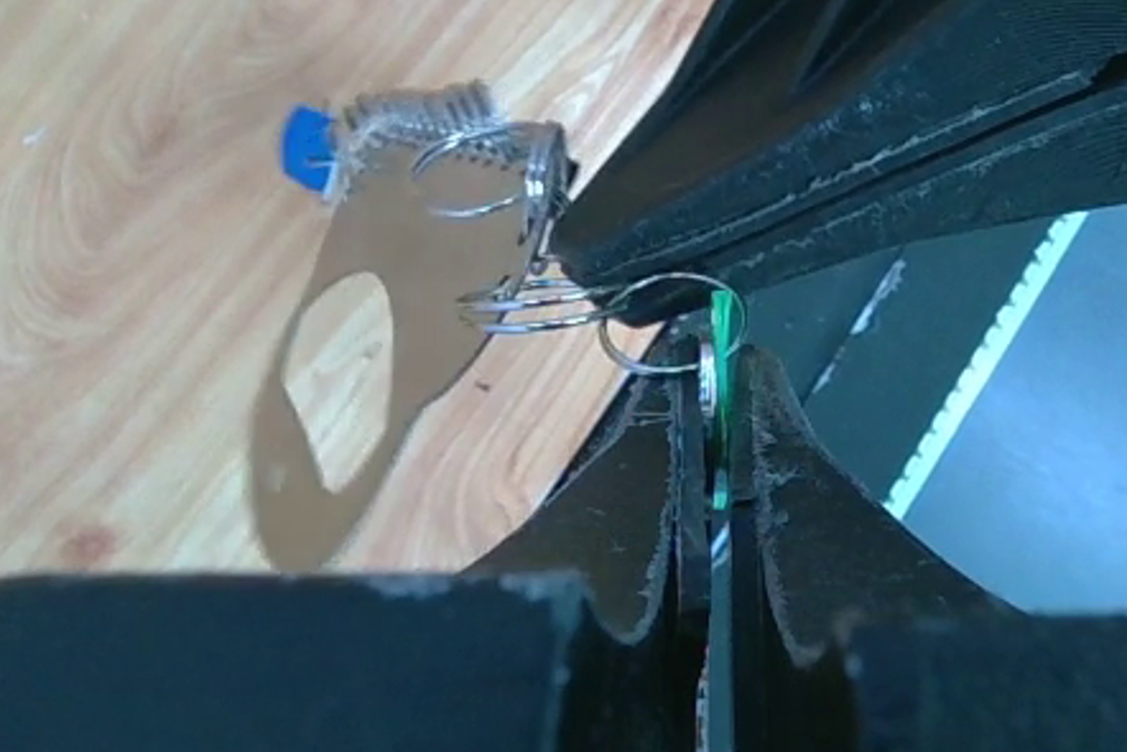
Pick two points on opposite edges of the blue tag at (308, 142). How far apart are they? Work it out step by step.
True span: about 2.6 cm
Opposite edges: (308, 105), (308, 187)
Apparent span = 187 - 105 = 82 px
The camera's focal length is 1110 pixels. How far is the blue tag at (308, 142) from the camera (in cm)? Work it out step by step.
Distance = focal length * true span / apparent span = 1110 * 2.6 / 82 = 35.2 cm
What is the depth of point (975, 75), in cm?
12.0
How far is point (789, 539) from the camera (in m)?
0.083
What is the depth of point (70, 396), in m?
0.330
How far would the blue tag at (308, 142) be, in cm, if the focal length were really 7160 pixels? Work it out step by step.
Distance = focal length * true span / apparent span = 7160 * 2.6 / 82 = 227.0 cm
